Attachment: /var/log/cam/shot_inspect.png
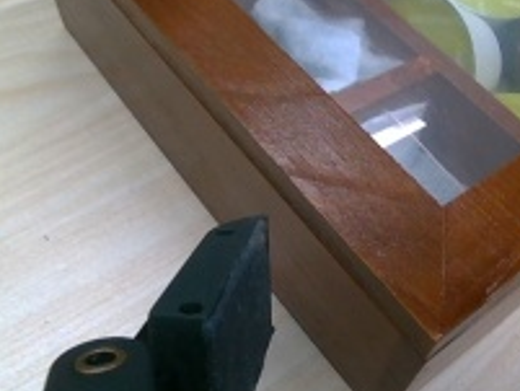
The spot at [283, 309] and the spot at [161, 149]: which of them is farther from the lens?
spot at [161, 149]
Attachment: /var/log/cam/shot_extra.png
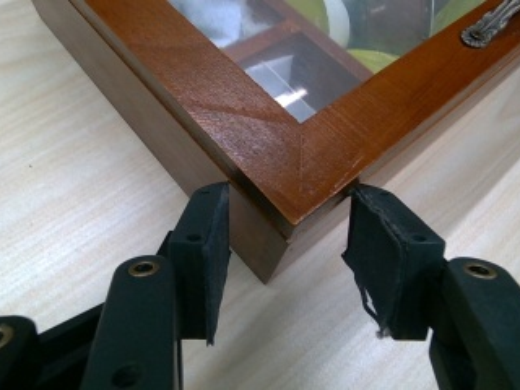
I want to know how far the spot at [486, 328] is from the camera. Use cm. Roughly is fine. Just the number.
5
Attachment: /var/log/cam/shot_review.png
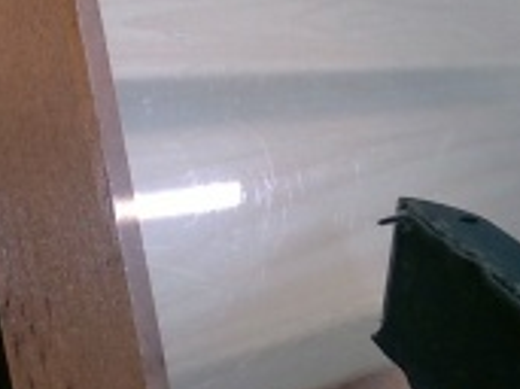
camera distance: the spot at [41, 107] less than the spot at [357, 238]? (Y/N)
Y
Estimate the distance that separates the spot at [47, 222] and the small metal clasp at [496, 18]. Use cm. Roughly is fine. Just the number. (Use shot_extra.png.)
18
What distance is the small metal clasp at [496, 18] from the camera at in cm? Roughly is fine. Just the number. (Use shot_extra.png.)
12
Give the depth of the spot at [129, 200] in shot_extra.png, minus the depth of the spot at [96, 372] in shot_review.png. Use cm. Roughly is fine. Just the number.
7
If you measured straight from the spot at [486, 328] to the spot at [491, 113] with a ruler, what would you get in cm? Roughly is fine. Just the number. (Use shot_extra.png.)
19
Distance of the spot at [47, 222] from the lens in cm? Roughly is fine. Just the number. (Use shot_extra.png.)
14
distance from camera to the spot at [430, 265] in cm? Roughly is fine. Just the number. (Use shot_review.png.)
9
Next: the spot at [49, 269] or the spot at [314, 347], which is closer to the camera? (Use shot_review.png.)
spot at [49, 269]
